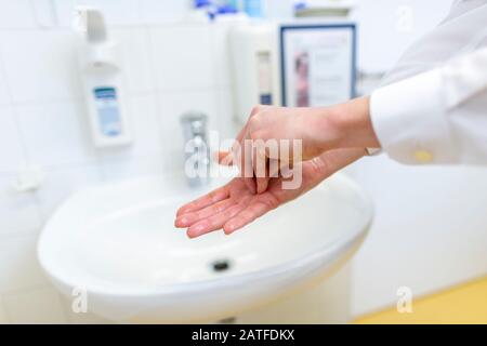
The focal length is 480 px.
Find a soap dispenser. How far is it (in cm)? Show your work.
Pixel: (102, 82)
Edge pixels: (89, 8), (114, 145)
Apparent size = √((114 - 89)² + (145 - 8)²) = 139 px
Actual size ≈ 26.5 cm
Depth = focal length · actual size / apparent size = 480 · 26.5 / 139 = 91.5 cm
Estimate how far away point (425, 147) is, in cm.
57.5
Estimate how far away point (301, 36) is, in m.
0.95
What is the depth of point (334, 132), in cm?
60.6
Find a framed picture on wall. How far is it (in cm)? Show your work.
Pixel: (317, 64)
Edge pixels: (305, 106), (329, 24)
Apparent size = √((329 - 305)² + (106 - 24)²) = 85 px
Actual size ≈ 17.4 cm
Depth = focal length · actual size / apparent size = 480 · 17.4 / 85 = 98.3 cm
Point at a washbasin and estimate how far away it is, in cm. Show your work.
Pixel: (197, 268)
Edge pixels: (41, 258), (363, 239)
Apparent size = √((363 - 41)² + (258 - 239)²) = 323 px
Actual size ≈ 61.2 cm
Depth = focal length · actual size / apparent size = 480 · 61.2 / 323 = 90.9 cm
